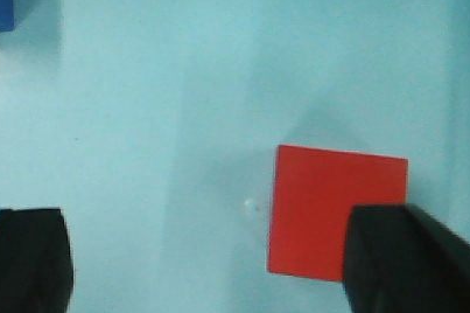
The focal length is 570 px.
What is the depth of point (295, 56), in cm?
19.8
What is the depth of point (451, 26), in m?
0.20
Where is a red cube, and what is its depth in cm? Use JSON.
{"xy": [328, 201], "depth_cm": 16.4}
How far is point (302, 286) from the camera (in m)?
0.19
